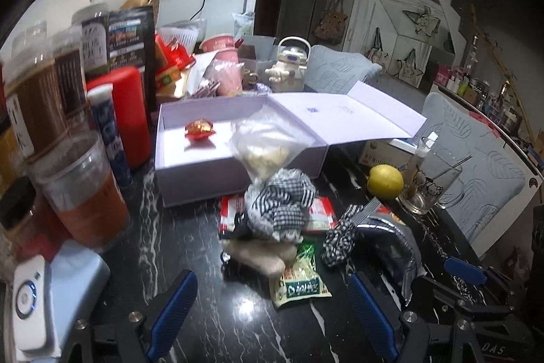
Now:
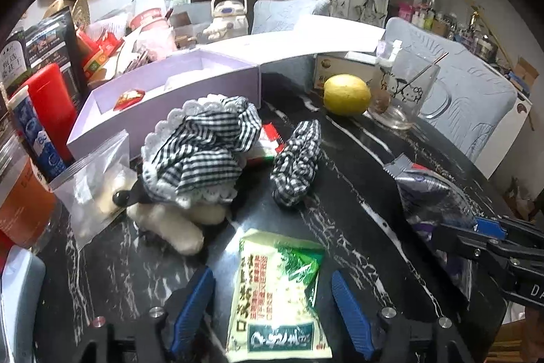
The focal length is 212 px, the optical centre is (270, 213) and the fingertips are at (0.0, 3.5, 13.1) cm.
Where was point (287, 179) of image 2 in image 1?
[333, 249]
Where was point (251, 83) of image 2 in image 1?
[318, 158]
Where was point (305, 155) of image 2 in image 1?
[349, 235]
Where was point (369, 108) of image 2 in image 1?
[399, 195]
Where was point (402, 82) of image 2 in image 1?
[430, 181]
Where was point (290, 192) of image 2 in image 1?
[333, 258]
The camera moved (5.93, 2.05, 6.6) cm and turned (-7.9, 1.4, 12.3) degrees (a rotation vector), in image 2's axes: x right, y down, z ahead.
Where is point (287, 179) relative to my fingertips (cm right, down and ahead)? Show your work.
Same point in image 1: (333, 249)
Lens distortion: too large to triangulate
Depth by eye ≈ 14.3 cm
Right of the camera = (x − centre x) × depth / focal length = (287 − 270) × 14.3 / 212 = 1.1 cm
Down from the camera = (y − centre y) × depth / focal length = (179 − 213) × 14.3 / 212 = -2.3 cm
Offset = (right, down, depth) − fingertips = (1.1, -2.3, 14.3) − (0.0, 3.5, 13.1) = (1.1, -5.8, 1.2) cm
Between the fingers? no
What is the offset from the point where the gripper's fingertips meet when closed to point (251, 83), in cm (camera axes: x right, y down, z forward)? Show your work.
Same point in image 1: (318, 158)
Lens distortion: too large to triangulate
Depth by eye ≈ 20.7 cm
Right of the camera ≈ -2.1 cm
Down from the camera ≈ -14.8 cm
Offset = (right, down, depth) − fingertips = (-2.1, -14.8, 20.7) − (0.0, 3.5, 13.1) = (-2.1, -18.3, 7.6) cm
Between the fingers? no
